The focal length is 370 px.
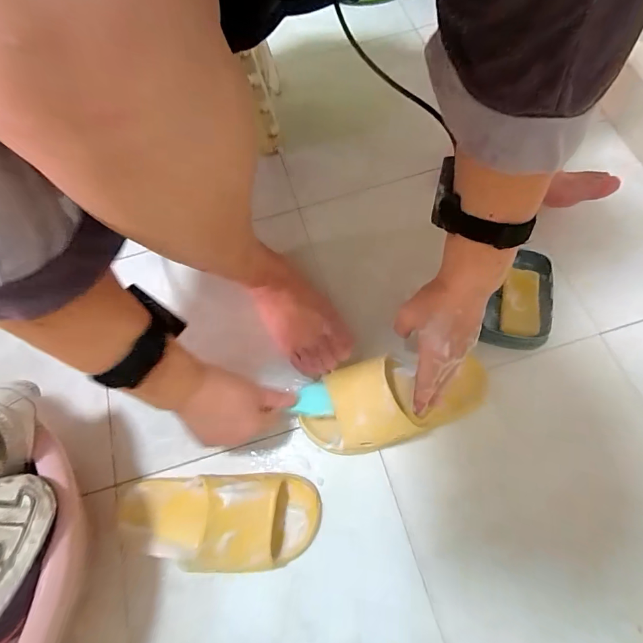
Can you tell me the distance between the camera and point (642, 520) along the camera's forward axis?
0.43 metres

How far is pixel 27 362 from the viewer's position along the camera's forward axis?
1.658ft

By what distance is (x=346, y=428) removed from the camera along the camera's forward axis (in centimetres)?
41.8

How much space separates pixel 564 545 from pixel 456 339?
0.891ft

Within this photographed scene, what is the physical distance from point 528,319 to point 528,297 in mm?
28

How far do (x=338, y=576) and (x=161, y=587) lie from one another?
0.663 feet

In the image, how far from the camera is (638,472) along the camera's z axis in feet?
1.47

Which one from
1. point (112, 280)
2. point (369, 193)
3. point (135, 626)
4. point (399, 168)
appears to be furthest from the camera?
point (399, 168)

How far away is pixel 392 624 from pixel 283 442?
0.740ft

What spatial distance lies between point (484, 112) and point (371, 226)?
379 mm

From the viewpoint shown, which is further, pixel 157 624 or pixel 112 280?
pixel 157 624

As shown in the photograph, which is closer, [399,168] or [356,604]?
[356,604]

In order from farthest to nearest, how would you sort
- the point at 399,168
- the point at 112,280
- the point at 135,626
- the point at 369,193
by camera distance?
the point at 399,168 → the point at 369,193 → the point at 135,626 → the point at 112,280

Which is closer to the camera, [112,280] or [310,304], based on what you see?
[112,280]

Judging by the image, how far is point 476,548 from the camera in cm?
41.6

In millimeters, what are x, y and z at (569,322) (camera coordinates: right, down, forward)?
(357, 1, 529)

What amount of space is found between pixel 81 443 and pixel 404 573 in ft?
1.38

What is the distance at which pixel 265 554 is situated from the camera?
38.5 centimetres

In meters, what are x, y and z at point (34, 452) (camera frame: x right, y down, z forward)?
(-0.273, 0.125, 0.350)

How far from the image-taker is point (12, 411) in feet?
1.10

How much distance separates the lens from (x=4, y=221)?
0.715 ft

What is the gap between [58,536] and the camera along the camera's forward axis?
32.3 cm

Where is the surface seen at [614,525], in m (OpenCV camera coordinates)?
(0.340, 0.237, 0.426)
